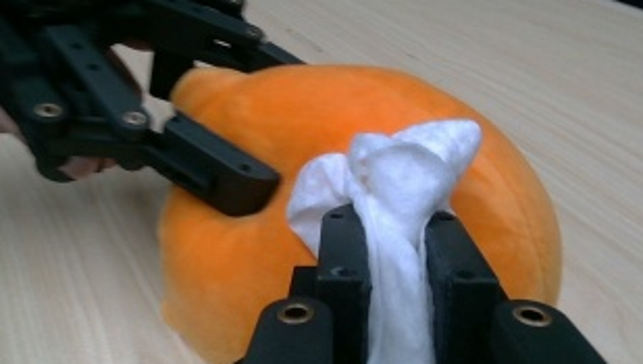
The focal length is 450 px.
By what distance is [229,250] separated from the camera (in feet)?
0.40

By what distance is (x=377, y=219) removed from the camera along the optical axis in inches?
3.63

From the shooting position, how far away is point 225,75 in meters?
0.17

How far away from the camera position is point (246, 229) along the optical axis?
0.12 m

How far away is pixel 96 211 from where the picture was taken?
25.5 centimetres

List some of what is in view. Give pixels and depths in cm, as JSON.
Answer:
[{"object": "white wipe", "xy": [398, 217], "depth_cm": 9.2}]

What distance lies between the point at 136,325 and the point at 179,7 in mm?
135

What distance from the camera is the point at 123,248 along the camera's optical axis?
0.769 ft

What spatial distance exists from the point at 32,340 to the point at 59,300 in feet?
0.07

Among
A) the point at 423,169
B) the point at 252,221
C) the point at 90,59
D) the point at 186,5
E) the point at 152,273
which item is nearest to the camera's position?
the point at 423,169

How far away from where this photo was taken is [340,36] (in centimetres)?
41.9

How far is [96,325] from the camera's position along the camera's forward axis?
7.91 inches

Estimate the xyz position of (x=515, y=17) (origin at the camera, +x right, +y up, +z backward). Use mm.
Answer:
(189, 160, -441)

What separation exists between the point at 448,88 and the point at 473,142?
250 mm

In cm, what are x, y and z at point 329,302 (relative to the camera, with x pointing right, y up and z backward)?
(0.1, -2.0, -7.3)

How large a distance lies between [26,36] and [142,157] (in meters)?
0.06

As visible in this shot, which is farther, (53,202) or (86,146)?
(53,202)

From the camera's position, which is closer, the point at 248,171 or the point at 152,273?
the point at 248,171
